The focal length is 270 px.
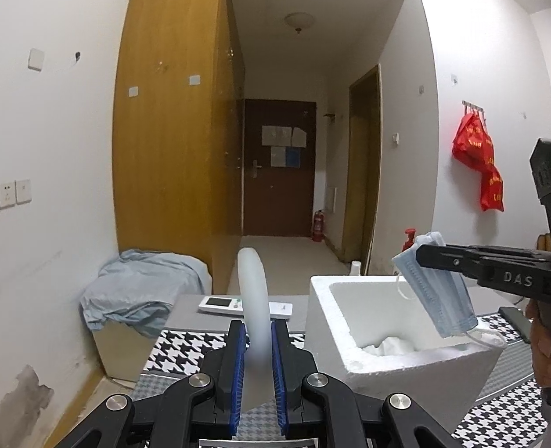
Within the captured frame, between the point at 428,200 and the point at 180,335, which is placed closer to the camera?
the point at 180,335

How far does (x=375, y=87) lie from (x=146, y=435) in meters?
2.670

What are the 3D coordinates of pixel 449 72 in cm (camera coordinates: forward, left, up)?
(122.1, -107.7, 97.3)

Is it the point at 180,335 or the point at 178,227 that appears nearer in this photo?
the point at 180,335

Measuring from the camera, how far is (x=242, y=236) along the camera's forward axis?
4.027 meters

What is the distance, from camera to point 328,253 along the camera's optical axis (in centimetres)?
343.2

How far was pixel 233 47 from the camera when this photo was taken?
2.025 m

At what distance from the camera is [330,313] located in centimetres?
24.3

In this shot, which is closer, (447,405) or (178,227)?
(447,405)

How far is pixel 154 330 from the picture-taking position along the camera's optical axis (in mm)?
991

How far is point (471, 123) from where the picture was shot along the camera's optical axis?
4.034 feet

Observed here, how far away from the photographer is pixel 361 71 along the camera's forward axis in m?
2.370

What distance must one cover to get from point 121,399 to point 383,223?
2.233 meters

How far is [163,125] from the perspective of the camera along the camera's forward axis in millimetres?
1322

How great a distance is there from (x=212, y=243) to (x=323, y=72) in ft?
11.205

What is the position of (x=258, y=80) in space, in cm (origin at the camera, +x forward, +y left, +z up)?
(364.0, 21.1, 216.4)

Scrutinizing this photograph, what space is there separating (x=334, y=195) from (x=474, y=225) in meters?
2.170
